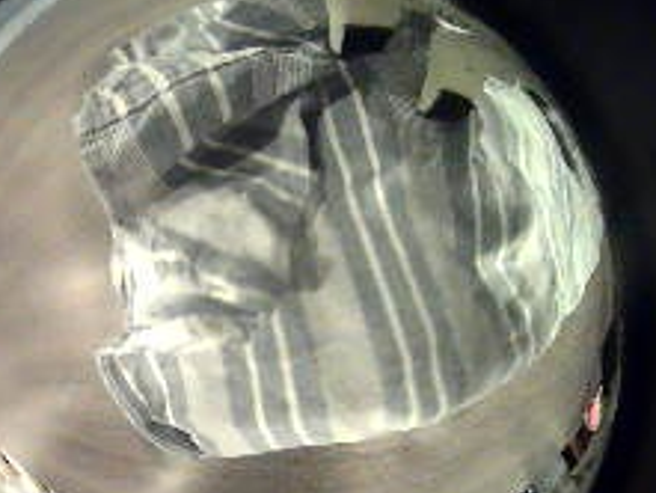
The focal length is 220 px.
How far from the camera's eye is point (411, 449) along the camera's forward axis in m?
0.112

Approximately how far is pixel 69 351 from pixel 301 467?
193 mm

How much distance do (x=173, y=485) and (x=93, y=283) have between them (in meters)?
0.180

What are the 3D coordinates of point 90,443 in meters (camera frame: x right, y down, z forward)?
(-0.197, 0.167, 0.061)

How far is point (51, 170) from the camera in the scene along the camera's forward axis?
82mm

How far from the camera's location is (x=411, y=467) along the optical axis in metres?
0.112

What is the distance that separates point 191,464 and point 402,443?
14.9 centimetres

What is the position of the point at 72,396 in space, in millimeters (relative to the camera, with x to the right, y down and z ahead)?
(-195, 108, 66)

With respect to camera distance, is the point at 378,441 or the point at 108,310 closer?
the point at 108,310

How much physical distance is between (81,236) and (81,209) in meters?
0.018

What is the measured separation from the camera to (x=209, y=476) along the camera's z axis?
0.277ft

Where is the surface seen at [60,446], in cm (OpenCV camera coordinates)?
(-27.3, 20.3, 4.5)

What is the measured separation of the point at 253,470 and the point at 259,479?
0.035 feet

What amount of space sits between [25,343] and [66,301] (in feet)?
0.333

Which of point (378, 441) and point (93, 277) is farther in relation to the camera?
point (378, 441)

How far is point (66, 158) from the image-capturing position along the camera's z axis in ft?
0.280

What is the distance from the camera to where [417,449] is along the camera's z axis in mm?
113

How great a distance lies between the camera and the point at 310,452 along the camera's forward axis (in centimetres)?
10.0

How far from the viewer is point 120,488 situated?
59 mm

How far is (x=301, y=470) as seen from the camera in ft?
0.321
